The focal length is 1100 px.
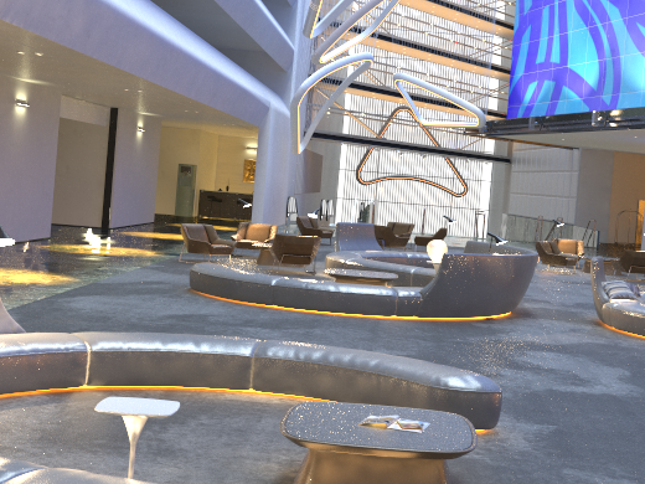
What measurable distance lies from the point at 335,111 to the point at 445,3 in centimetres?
1098

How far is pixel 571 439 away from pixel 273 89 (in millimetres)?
36108

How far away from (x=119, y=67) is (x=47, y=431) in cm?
1174

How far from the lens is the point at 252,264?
2283cm

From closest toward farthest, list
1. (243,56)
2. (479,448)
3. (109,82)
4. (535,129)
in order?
(479,448) < (109,82) < (535,129) < (243,56)

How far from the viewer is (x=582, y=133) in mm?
38378

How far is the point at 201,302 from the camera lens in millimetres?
15777

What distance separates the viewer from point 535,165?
2287 inches

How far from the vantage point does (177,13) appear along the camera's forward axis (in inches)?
1364

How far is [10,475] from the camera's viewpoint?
17.0 ft

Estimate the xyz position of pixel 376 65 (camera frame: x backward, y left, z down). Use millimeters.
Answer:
(-52688, -2604, -8534)

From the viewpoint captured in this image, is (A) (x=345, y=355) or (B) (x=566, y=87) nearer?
(A) (x=345, y=355)

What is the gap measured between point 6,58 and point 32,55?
1.30 m

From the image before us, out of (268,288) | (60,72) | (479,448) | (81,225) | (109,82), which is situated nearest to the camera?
(479,448)

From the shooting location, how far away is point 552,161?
179ft

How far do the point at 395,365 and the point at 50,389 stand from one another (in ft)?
9.02

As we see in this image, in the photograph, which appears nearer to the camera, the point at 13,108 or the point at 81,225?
the point at 13,108

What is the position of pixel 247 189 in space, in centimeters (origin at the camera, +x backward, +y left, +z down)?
(-4824, 326, -231)

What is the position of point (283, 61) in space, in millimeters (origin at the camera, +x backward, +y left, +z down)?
(-41231, 1463, -6788)

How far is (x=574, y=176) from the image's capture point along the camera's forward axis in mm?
50409

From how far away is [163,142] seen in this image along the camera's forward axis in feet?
145

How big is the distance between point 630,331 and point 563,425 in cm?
680

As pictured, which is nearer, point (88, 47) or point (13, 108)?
point (88, 47)
